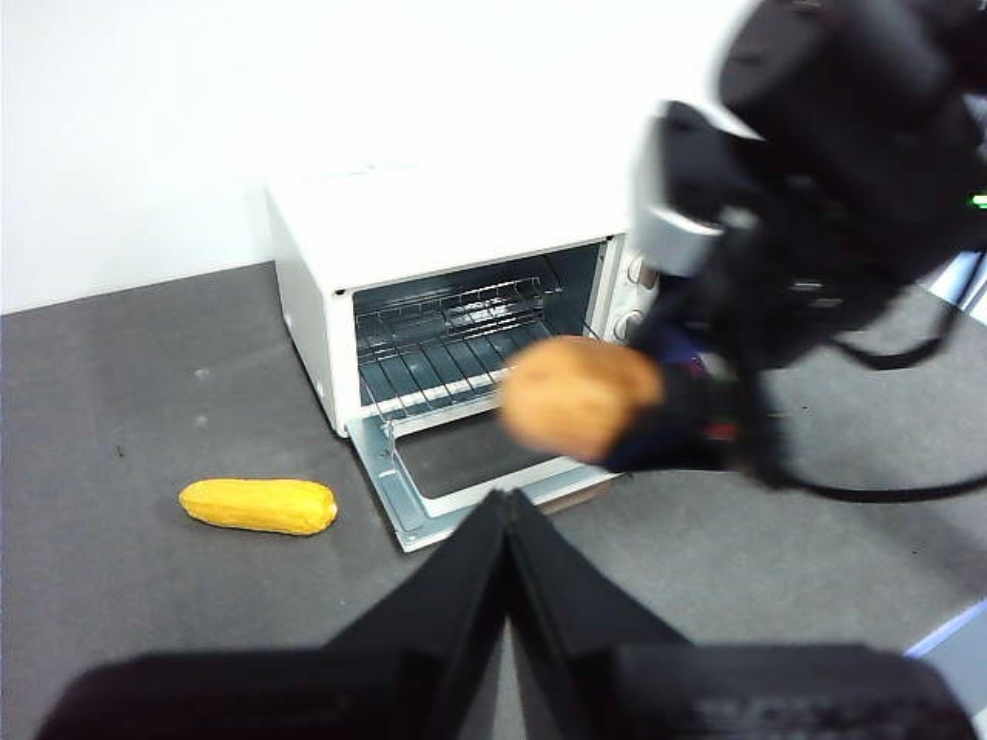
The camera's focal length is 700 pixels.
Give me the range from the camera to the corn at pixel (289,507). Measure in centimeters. 59.1cm.
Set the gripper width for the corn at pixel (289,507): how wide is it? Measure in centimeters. 4.2cm.
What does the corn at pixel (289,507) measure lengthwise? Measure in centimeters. 13.0cm.
